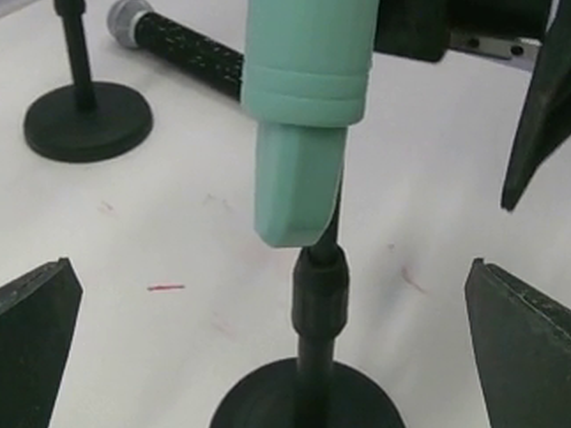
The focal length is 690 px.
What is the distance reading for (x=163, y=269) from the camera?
0.484 meters

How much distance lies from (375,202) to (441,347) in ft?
0.472

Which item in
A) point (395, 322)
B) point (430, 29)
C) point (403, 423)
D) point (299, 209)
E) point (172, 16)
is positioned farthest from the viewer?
point (172, 16)

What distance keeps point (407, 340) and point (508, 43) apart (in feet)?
0.685

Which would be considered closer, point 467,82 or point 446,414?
point 446,414

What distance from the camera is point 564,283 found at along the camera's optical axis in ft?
1.587

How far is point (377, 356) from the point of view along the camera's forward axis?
1.418 ft

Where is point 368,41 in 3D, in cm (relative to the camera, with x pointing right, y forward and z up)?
(2.1, 17.6, 4.4)

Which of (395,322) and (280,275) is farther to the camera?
(280,275)

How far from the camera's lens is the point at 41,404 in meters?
0.133

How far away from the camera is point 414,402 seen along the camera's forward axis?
40.7 cm

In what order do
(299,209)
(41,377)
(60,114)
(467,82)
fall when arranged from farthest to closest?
(467,82) > (60,114) > (299,209) > (41,377)

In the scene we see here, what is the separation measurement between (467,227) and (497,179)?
0.071m

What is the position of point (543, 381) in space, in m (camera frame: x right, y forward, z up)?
(0.039, 0.105, -0.025)

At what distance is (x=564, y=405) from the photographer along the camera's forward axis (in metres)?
0.096

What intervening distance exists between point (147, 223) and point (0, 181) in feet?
0.433

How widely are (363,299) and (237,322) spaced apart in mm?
86

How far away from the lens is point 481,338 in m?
0.140

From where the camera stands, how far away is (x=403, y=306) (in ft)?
1.521

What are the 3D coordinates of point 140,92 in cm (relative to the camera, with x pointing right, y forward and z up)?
(-13.8, 65.9, 11.6)

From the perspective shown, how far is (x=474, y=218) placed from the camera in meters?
0.534

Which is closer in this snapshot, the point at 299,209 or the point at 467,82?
the point at 299,209

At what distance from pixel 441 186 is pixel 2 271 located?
33.7 cm
